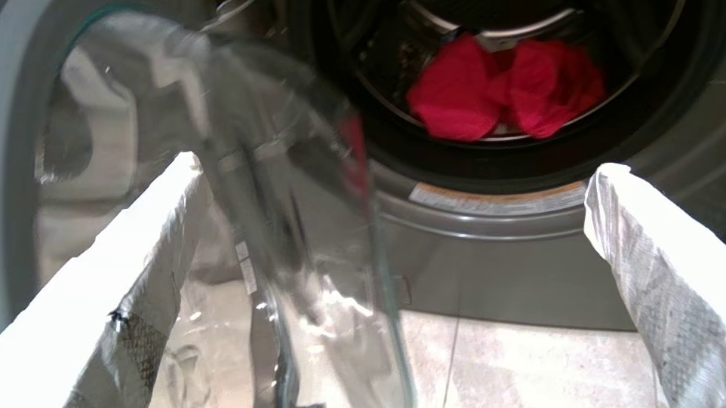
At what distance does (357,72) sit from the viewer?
685mm

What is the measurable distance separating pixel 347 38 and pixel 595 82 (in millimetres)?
324

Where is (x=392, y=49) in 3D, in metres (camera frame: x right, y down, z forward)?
(0.041, -0.223, 0.709)

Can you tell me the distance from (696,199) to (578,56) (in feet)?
0.739

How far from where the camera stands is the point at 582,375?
805mm

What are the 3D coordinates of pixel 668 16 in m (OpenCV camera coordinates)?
(0.312, -0.192, 0.507)

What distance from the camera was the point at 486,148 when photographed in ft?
2.158

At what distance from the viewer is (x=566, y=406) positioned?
0.784 metres

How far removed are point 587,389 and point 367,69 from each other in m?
0.611

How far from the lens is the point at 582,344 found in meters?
0.832

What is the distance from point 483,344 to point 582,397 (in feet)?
0.566

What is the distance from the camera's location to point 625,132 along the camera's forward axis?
0.553 meters

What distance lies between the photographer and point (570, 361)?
0.821m

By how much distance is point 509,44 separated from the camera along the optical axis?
2.135 feet

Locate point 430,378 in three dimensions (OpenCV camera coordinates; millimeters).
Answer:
(116, 300, 849)

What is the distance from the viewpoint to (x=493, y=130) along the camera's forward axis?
2.174ft
